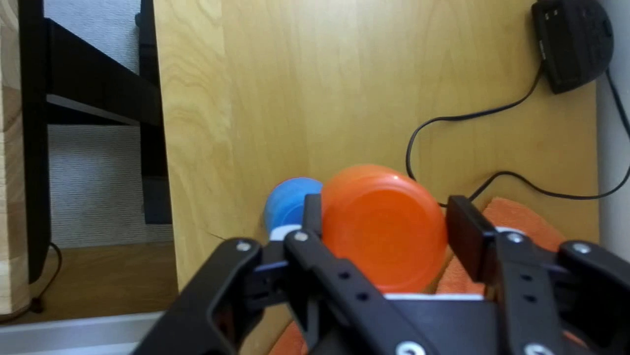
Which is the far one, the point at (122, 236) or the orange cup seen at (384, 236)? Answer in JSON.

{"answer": "point at (122, 236)"}

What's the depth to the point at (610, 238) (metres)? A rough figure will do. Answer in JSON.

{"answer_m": 0.43}

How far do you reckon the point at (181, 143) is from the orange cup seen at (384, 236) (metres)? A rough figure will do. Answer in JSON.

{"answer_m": 0.28}

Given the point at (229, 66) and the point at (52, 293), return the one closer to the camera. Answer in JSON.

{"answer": "point at (229, 66)"}

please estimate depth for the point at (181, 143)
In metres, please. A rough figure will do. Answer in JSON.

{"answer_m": 0.37}

